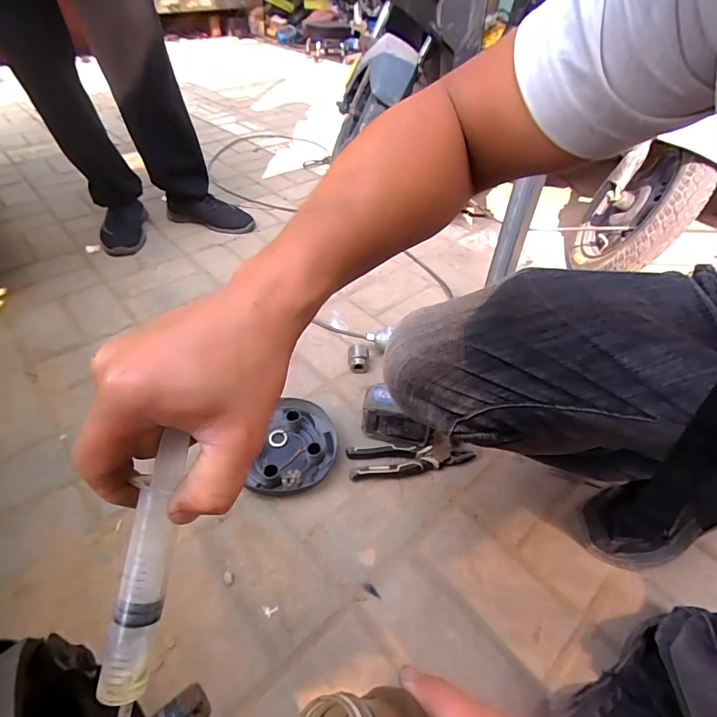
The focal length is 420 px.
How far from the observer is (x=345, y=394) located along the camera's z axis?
74.1cm

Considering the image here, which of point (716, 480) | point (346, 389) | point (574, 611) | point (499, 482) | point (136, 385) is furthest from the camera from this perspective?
point (346, 389)

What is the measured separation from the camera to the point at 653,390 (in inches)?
13.78

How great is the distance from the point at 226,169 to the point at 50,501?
1.228 metres

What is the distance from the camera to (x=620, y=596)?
51.8 cm

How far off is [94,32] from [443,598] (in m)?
1.132

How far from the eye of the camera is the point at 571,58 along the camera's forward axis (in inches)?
8.93

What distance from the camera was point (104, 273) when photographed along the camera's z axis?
0.982 m

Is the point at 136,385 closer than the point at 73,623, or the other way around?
the point at 136,385

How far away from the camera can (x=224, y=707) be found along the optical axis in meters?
0.434

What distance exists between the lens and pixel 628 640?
470mm

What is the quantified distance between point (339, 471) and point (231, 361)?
47.6 cm

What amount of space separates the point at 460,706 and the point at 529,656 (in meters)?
0.289

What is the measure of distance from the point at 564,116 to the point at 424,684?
0.357 m

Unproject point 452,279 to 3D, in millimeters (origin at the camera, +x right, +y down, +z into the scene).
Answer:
(226, -192, 1010)

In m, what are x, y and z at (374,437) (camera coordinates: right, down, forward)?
(0.026, 0.127, 0.670)

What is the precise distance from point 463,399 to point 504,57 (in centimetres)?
26.9

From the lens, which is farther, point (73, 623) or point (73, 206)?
point (73, 206)

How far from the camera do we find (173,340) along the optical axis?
7.38 inches

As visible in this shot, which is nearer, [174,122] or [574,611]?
[574,611]

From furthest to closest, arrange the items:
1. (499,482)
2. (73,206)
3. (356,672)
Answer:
(73,206), (499,482), (356,672)

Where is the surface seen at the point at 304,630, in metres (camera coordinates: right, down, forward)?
(-0.063, 0.316, 0.485)

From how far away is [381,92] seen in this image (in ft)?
3.659
